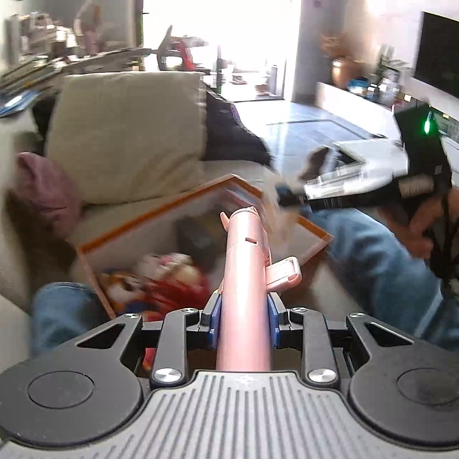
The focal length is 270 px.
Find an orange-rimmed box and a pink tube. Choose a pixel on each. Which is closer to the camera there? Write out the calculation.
Orange-rimmed box: pixel (151, 233), depth ≈ 38.7 cm
Pink tube: pixel (243, 345), depth ≈ 10.8 cm
Compare the depths: 10.8 < 38.7
Answer: pink tube
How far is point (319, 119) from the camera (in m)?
2.364
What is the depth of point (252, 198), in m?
0.429
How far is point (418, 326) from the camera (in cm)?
29.1
